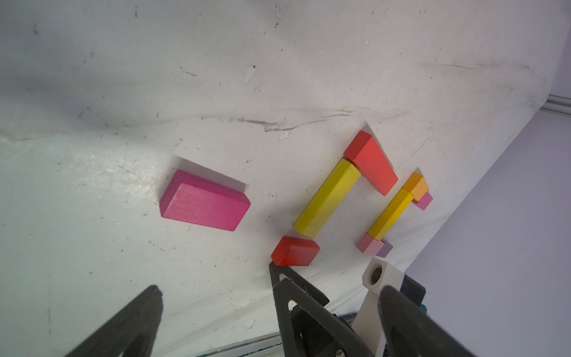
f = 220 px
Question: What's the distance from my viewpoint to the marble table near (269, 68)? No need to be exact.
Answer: Approximately 6 inches

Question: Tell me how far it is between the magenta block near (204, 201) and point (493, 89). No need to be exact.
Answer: Approximately 19 inches

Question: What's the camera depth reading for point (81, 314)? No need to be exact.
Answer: Approximately 6 inches

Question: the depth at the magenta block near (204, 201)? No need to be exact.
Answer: Approximately 6 inches

